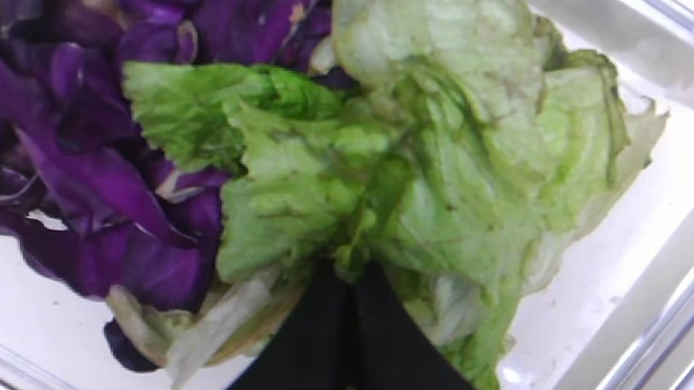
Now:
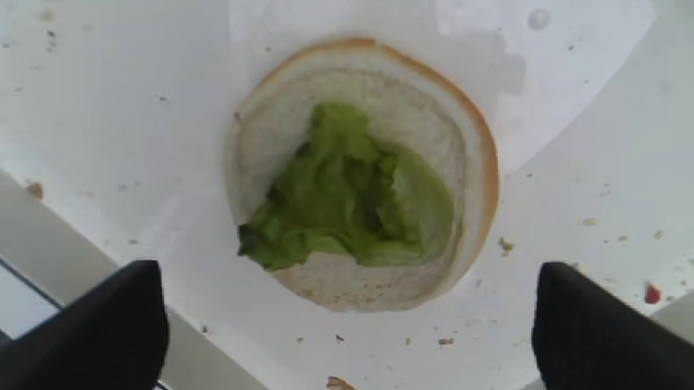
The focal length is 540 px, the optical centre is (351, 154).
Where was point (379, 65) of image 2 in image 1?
out of view
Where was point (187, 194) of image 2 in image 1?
out of view
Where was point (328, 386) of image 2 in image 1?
out of view
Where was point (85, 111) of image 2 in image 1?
out of view
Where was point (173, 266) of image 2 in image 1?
out of view
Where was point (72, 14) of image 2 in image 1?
out of view
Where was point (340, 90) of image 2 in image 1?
out of view
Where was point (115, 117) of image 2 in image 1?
out of view
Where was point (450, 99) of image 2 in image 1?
out of view
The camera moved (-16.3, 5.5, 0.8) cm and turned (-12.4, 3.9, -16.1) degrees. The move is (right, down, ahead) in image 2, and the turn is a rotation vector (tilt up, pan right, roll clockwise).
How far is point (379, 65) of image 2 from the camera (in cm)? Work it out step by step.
Match in image 1: out of view, so can't triangulate
Estimated depth: about 15.9 cm
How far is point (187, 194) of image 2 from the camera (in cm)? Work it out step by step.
Match in image 1: out of view, so can't triangulate
Estimated depth: about 19.6 cm
